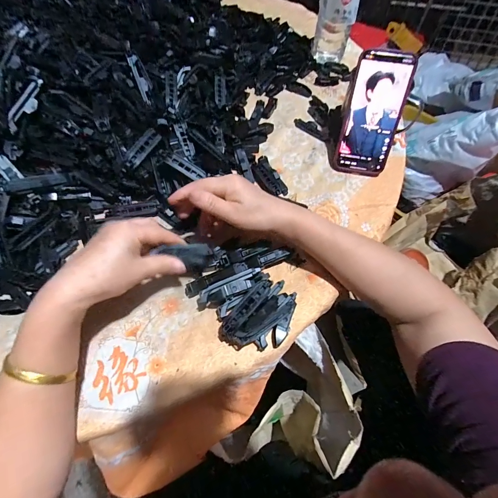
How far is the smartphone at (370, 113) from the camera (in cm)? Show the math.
Opposite edges: (392, 49), (353, 173)
Actual size across the line of sight: about 19.0 cm
Size in the image = sqrt((392 - 353)^2 + (173 - 49)^2) = 130 px
Focal length: about 280 px
Depth = focal length * actual size / size in the image = 280 * 19.0 / 130 = 40.9 cm
